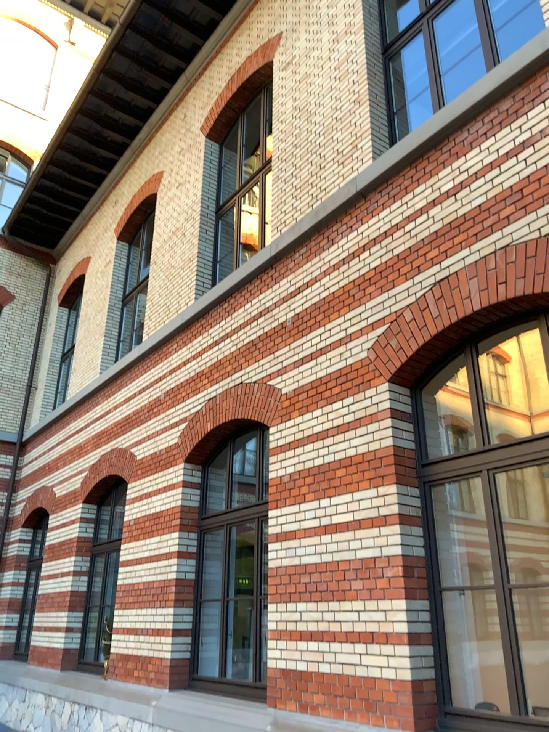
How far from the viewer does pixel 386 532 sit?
4.36m

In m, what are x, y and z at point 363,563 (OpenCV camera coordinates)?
(0.65, 1.49, 4.42)

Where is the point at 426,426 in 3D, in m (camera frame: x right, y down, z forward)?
(1.17, 0.52, 4.63)

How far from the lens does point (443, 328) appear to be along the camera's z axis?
4383 mm

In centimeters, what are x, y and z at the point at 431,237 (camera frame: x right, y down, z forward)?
(123, -94, 470)

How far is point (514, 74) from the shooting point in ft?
14.3

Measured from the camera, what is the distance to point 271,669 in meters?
4.89

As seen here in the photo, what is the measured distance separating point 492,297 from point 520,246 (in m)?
0.38

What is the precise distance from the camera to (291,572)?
196 inches

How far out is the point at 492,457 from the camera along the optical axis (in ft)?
13.4

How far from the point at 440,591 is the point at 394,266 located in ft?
8.09

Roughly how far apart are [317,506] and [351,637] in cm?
99

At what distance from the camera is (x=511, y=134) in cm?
430

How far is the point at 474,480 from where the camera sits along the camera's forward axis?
4184 millimetres

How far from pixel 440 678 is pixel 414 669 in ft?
0.56

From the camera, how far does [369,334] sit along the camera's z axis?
4.94 m
